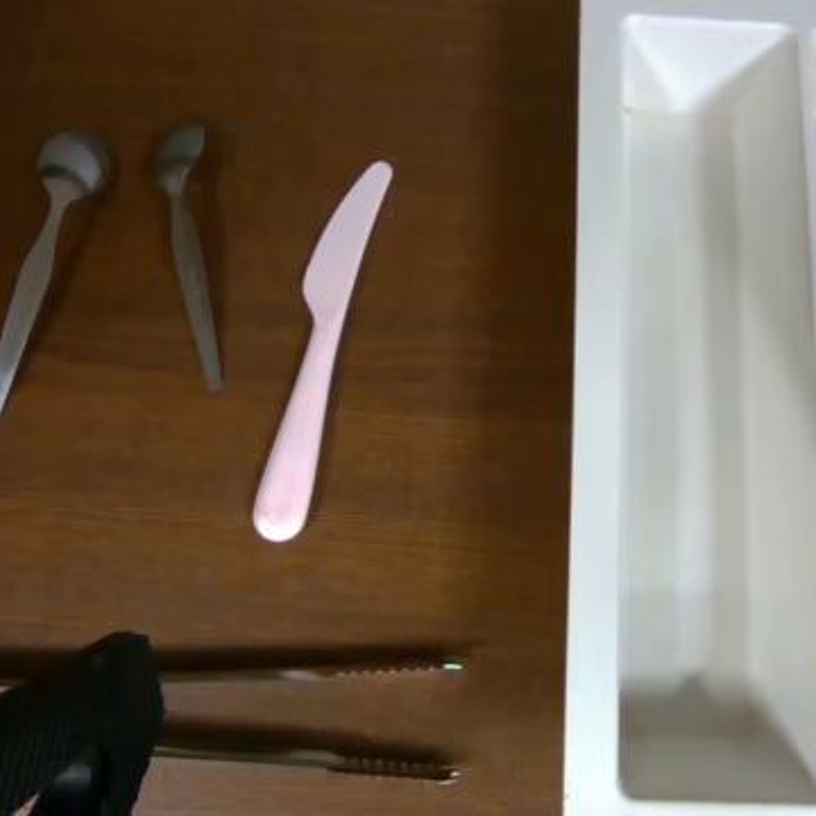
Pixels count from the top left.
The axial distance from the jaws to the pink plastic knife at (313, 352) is 8.7 inches.
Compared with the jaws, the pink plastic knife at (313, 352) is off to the left.
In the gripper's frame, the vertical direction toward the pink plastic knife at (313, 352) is down.
